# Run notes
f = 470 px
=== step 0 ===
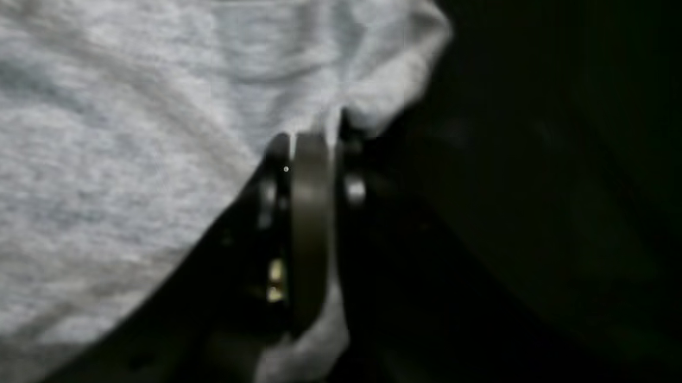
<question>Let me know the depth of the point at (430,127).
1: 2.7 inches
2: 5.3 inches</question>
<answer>2: 5.3 inches</answer>
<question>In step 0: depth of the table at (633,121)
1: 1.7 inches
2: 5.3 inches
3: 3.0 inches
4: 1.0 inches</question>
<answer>2: 5.3 inches</answer>
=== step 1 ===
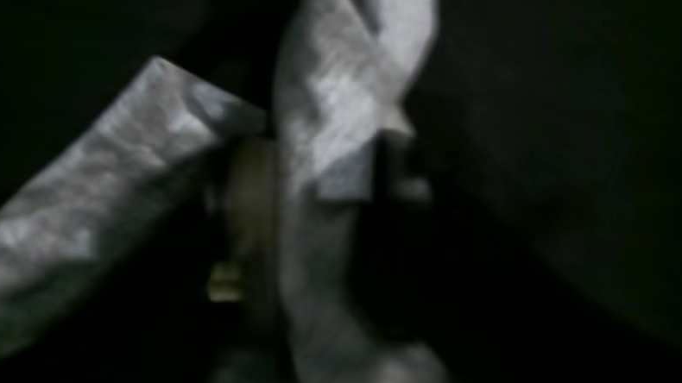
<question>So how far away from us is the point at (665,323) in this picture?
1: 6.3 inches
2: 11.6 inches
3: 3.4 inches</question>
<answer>1: 6.3 inches</answer>
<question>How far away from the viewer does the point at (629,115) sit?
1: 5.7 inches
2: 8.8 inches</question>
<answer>1: 5.7 inches</answer>
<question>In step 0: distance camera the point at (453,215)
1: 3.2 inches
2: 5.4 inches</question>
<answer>2: 5.4 inches</answer>
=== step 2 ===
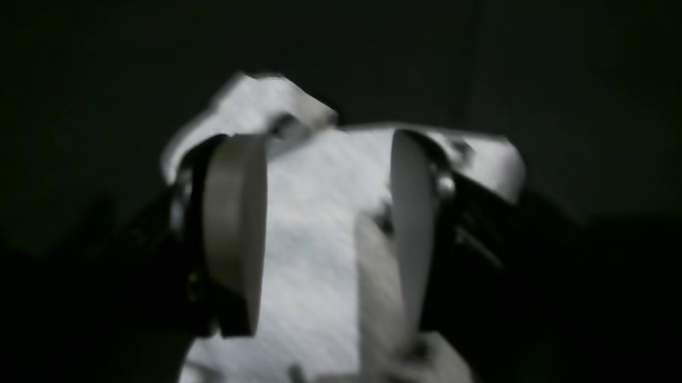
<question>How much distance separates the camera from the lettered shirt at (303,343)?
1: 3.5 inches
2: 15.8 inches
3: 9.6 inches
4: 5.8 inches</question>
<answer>3: 9.6 inches</answer>
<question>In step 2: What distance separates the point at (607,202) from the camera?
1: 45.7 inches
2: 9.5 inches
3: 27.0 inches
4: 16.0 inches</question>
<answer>2: 9.5 inches</answer>
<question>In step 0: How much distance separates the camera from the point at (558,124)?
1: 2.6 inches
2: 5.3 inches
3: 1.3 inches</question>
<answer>2: 5.3 inches</answer>
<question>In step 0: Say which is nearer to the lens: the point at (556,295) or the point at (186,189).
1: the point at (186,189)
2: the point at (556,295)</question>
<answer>1: the point at (186,189)</answer>
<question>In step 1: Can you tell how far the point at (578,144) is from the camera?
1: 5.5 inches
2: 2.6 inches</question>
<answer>1: 5.5 inches</answer>
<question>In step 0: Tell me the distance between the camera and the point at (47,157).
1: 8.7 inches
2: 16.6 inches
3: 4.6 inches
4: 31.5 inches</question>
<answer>3: 4.6 inches</answer>
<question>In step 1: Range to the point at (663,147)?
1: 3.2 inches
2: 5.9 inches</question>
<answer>2: 5.9 inches</answer>
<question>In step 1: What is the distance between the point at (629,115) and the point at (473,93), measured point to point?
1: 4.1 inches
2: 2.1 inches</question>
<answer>2: 2.1 inches</answer>
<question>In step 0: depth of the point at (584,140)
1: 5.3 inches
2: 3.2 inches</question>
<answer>1: 5.3 inches</answer>
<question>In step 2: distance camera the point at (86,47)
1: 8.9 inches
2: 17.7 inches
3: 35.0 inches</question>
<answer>2: 17.7 inches</answer>
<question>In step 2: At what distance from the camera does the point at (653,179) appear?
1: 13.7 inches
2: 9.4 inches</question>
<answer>2: 9.4 inches</answer>
